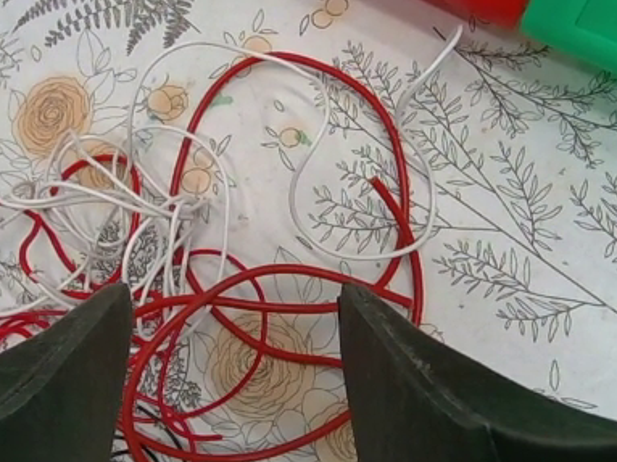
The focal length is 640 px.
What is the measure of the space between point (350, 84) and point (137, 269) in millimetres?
112

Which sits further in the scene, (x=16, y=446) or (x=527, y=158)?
(x=527, y=158)

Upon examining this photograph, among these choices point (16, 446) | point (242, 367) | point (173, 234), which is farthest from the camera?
point (242, 367)

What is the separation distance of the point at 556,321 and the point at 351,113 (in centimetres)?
10.3

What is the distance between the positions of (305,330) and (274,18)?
129mm

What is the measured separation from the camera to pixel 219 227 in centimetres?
24.8

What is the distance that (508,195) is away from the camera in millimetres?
229

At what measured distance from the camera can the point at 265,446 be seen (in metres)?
0.227

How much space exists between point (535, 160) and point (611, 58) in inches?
1.65

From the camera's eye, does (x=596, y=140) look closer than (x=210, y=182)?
Yes

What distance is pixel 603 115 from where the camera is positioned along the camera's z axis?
0.748 ft

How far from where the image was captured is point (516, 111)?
23.4 centimetres

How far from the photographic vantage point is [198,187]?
0.833 ft

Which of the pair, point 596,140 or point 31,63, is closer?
point 596,140

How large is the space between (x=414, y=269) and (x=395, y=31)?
0.311 feet

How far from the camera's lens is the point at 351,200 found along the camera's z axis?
24.0 cm

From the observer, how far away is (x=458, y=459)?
70mm

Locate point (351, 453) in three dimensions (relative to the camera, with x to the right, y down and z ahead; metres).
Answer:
(0.015, 0.076, 0.221)

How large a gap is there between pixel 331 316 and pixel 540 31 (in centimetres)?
11.7

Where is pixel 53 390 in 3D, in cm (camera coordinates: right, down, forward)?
(-3.5, 2.2, 8.5)

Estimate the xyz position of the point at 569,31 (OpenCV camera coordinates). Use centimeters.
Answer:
(7.9, -6.1, 20.1)

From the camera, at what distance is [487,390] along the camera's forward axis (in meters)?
0.088

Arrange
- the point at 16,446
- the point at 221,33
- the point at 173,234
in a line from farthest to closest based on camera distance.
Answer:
the point at 221,33 → the point at 173,234 → the point at 16,446
